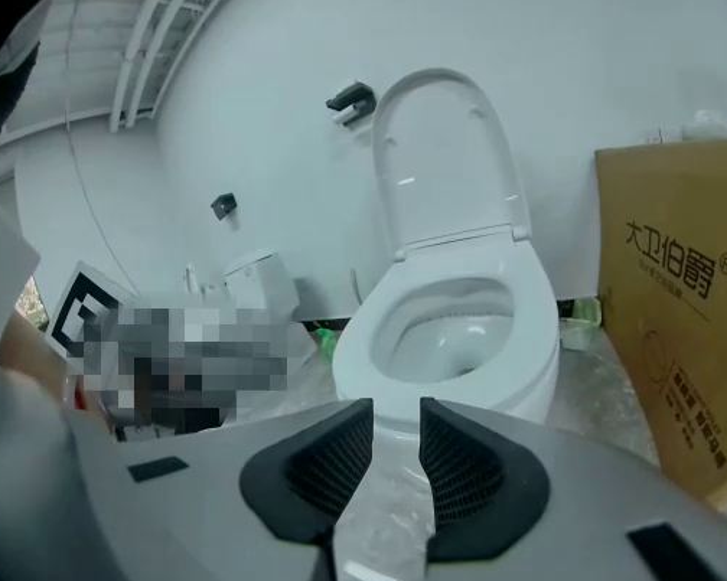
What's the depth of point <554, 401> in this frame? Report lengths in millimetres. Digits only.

467

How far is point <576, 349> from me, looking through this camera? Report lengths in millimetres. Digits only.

545

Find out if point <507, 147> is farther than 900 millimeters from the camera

No

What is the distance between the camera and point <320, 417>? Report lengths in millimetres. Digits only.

87

